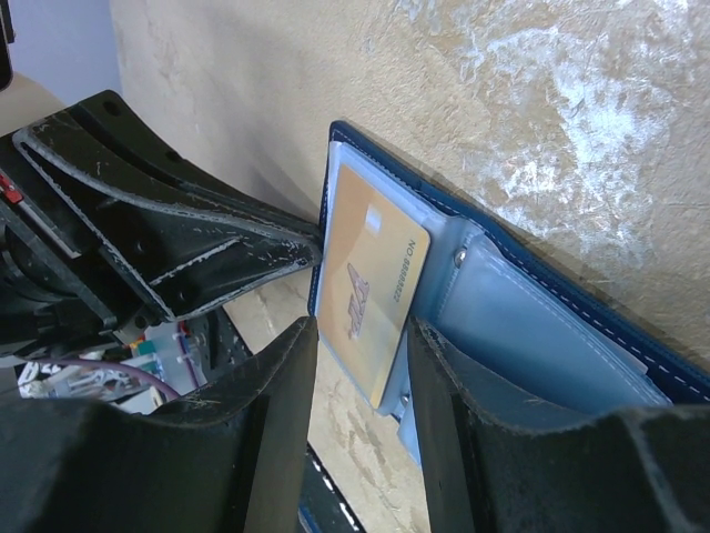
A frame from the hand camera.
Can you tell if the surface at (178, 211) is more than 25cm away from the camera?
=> No.
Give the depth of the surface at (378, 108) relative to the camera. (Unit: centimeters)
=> Approx. 15.3cm.
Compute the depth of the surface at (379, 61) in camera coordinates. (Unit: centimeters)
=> Approx. 14.7cm.
